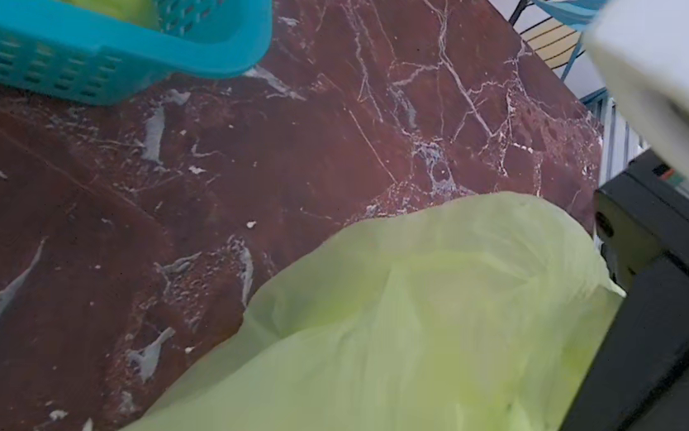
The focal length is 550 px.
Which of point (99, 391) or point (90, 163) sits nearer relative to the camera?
point (99, 391)

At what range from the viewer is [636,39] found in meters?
0.058

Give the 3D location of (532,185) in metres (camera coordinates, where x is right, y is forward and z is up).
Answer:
(0.183, 0.516, 0.027)

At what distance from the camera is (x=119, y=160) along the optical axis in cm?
33.8

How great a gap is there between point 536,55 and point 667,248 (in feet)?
1.784

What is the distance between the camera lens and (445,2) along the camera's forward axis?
547mm

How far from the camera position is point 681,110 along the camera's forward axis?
5.5cm

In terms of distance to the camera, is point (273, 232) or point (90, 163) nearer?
point (90, 163)

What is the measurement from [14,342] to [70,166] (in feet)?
0.270

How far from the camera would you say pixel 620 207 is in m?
0.126

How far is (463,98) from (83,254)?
322 mm

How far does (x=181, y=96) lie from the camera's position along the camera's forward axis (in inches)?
14.56

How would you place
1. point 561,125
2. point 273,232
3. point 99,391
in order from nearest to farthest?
point 99,391, point 273,232, point 561,125

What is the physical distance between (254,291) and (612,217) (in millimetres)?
247

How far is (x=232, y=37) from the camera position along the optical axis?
27.1cm

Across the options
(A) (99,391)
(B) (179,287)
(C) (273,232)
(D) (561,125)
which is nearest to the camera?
(A) (99,391)

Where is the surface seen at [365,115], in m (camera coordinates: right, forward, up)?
(0.020, 0.439, 0.071)

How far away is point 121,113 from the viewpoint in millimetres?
348

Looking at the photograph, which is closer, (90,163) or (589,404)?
(589,404)

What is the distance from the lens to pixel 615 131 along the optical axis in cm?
64.7

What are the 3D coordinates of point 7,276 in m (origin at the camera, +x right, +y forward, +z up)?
(-0.138, 0.297, -0.025)

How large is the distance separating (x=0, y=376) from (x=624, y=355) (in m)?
0.262

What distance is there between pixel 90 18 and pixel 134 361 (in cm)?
14.9
